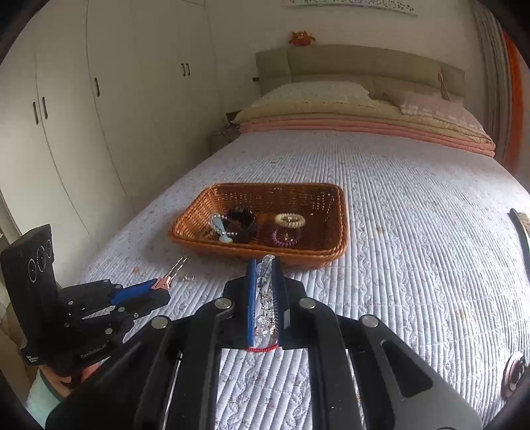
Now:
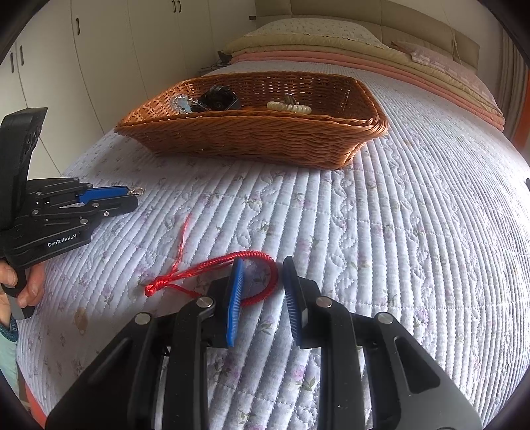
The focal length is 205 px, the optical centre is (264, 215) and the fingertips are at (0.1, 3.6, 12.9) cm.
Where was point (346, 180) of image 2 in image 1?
[325, 275]
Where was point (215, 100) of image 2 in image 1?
[239, 217]
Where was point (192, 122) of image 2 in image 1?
[227, 249]
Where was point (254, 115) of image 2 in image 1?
[263, 250]
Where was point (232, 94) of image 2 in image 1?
[250, 215]
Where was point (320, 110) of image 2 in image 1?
[312, 217]
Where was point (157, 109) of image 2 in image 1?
[195, 215]
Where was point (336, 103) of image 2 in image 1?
[324, 209]
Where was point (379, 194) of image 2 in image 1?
[345, 283]
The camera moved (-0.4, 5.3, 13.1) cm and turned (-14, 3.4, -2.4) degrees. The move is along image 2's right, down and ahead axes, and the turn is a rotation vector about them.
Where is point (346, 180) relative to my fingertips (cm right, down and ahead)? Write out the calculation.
Match in image 1: (325, 275)
Lens distortion: too large to triangulate
Depth by eye ≈ 17.6 cm
Right of the camera ≈ 7.6 cm
Down from the camera ≈ -3.2 cm
Offset = (right, down, depth) - fingertips = (7.6, -3.2, 17.6) - (0.1, 3.6, 12.9) = (7.5, -6.8, 4.7) cm
Between the fingers? no
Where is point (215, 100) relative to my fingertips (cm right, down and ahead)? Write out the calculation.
Match in image 1: (239, 217)
Lens distortion: too large to triangulate
Depth by eye ≈ 20.9 cm
Right of the camera ≈ -5.7 cm
Down from the camera ≈ -13.6 cm
Offset = (right, down, depth) - fingertips = (-5.7, -13.6, 20.9) - (0.1, 3.6, 12.9) = (-5.8, -17.2, 8.0) cm
Between the fingers? no
